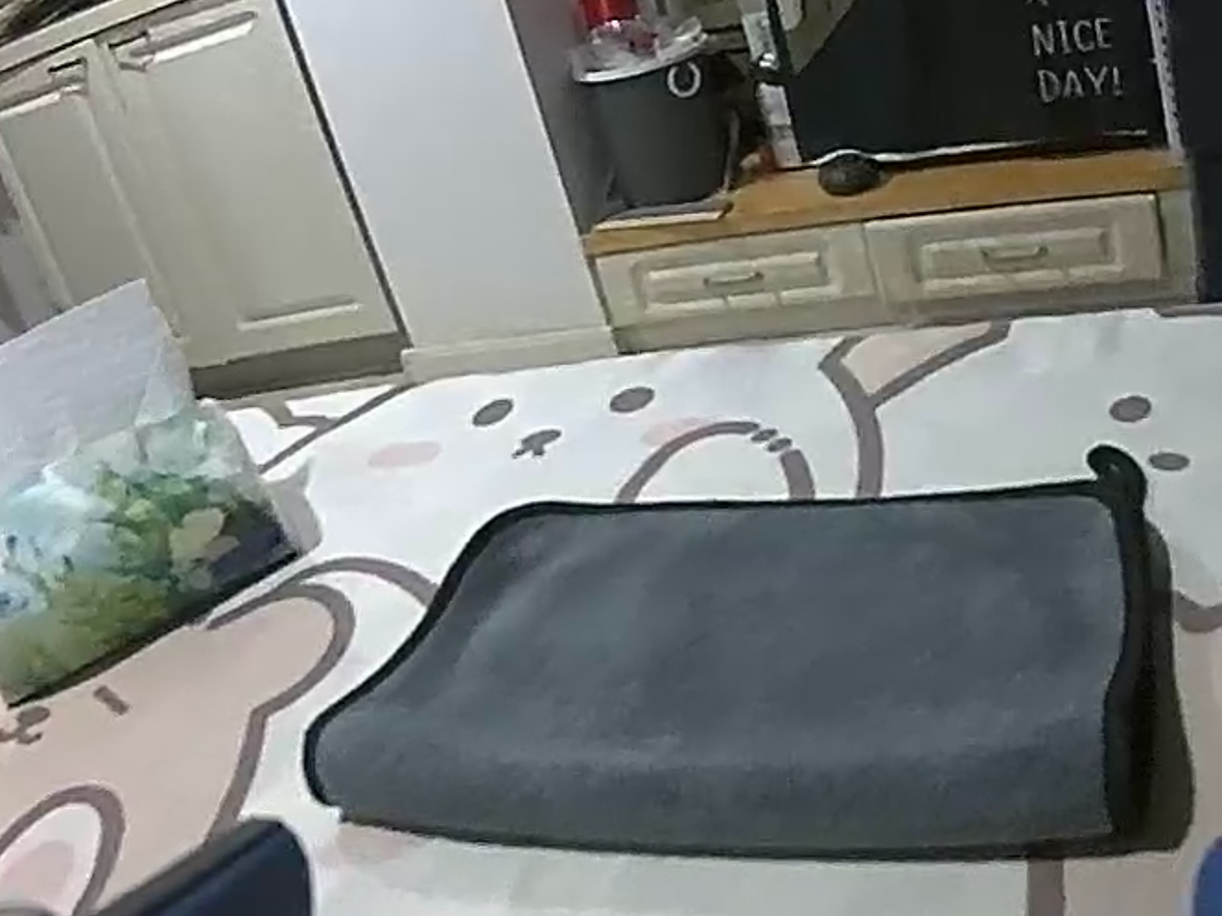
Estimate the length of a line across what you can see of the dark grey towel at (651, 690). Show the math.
Real span ≈ 29.1 cm
Edges: (320, 723), (1149, 641)
Span in the image = sqrt((1149 - 320)^2 + (723 - 641)^2) = 833 px
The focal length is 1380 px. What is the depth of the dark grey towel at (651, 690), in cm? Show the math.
Distance from the camera = focal length * real span / span in the image = 1380 * 29.1 / 833 = 48.2 cm
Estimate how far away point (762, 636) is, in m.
0.50
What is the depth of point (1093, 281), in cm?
214.0
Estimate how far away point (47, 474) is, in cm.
59.5
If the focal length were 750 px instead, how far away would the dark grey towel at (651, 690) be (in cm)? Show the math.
Distance from the camera = focal length * real span / span in the image = 750 * 29.1 / 833 = 26.2 cm
